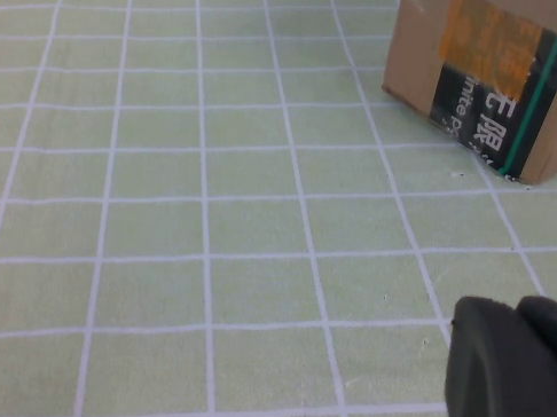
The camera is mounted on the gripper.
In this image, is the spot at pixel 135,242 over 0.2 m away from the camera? Yes
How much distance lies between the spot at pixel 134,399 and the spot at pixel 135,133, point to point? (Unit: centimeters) Approximately 18.0 cm
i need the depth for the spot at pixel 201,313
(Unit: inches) Approximately 12.2 in
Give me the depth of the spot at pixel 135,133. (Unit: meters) Approximately 0.407 m
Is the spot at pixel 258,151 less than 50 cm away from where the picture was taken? Yes
